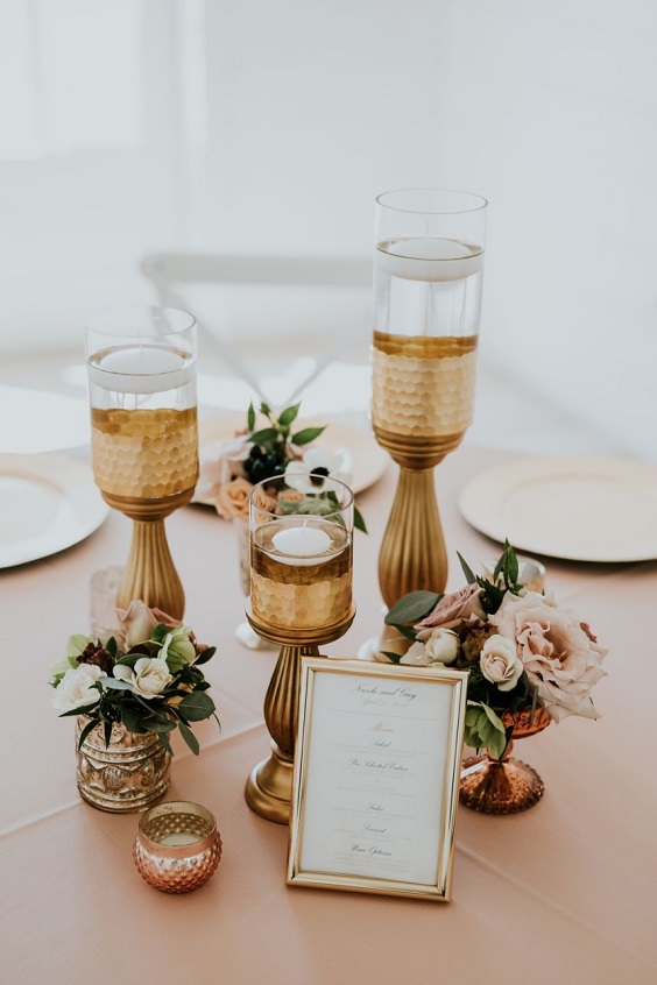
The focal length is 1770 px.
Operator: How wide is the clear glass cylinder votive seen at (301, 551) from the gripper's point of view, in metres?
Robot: 0.08 m
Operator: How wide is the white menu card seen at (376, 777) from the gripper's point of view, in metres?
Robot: 0.12 m
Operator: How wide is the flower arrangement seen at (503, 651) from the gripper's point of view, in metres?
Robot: 0.18 m
